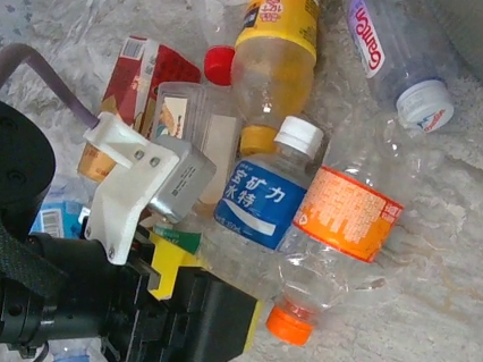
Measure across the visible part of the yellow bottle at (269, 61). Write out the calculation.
Actual span ~ 6.1 cm
Opposite edges: (235, 57), (314, 67)
Span in pixels = sqrt((314 - 235)**2 + (67 - 57)**2) = 80 px
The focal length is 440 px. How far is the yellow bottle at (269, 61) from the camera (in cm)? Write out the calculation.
Distance = focal length * actual span / span in pixels = 440 * 6.1 / 80 = 33.5 cm
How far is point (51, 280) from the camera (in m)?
0.201
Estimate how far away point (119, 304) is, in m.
0.237
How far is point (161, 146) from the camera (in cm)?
23.8
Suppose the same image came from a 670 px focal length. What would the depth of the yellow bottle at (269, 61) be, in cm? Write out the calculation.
Distance = focal length * actual span / span in pixels = 670 * 6.1 / 80 = 51.1 cm
